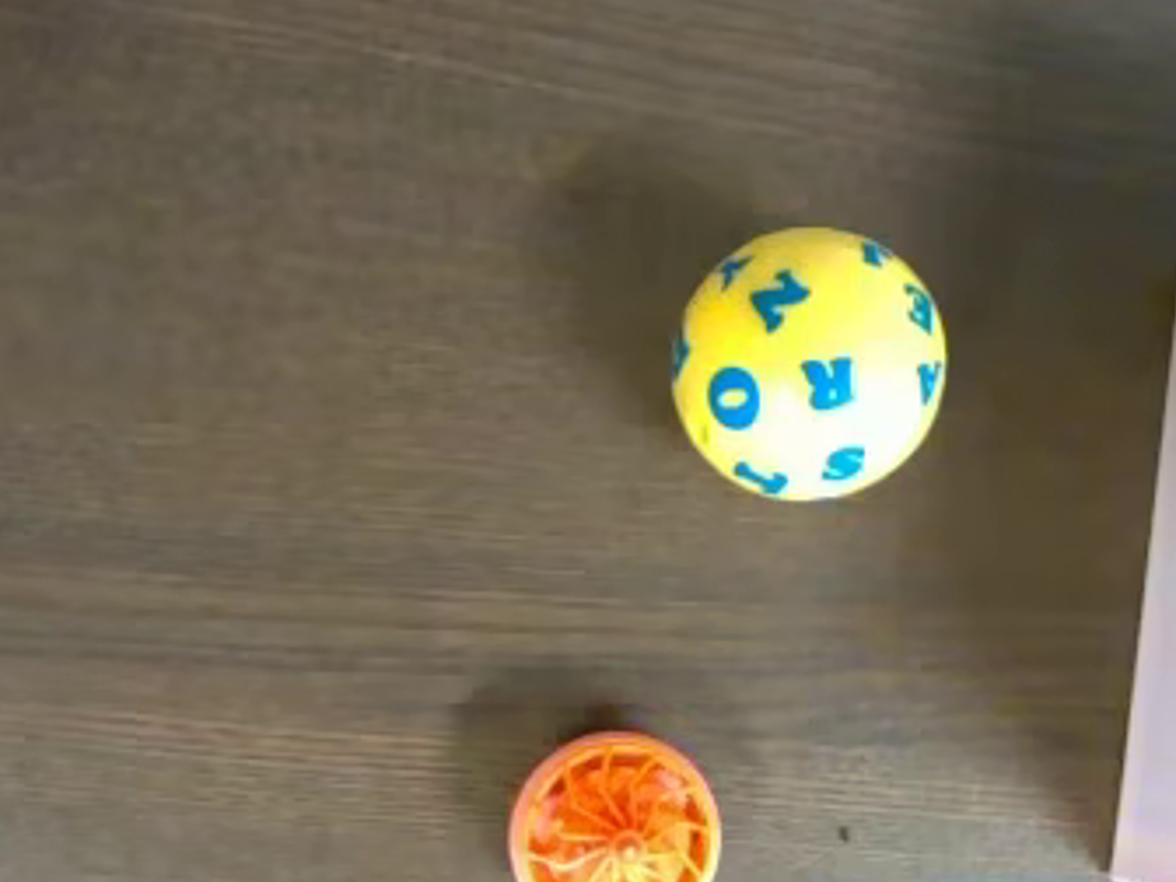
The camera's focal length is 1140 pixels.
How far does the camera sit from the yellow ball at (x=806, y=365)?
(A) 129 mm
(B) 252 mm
B
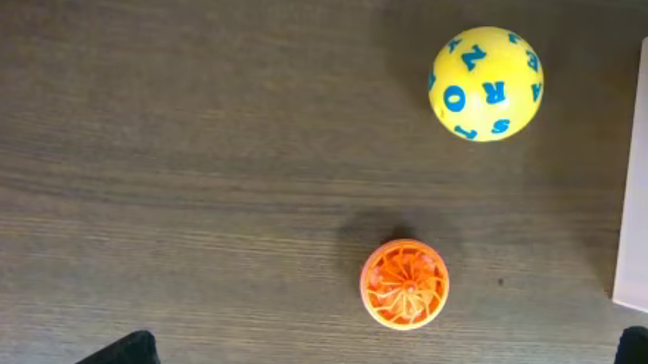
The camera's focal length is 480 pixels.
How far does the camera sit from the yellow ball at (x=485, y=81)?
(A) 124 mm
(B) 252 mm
B
